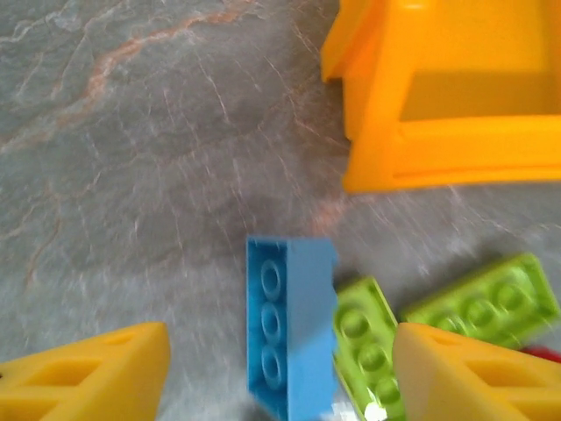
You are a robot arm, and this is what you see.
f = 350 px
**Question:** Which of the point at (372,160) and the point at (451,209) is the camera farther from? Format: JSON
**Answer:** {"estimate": "point at (451,209)"}

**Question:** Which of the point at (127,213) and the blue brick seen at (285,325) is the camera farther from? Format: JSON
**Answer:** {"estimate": "point at (127,213)"}

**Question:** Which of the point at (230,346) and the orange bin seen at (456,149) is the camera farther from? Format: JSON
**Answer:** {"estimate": "point at (230,346)"}

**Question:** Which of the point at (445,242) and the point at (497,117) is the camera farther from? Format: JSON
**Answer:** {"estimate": "point at (445,242)"}

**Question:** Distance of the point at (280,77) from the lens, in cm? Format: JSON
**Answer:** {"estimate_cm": 15.2}

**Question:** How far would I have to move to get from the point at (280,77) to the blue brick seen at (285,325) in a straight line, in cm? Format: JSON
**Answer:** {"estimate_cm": 10.4}

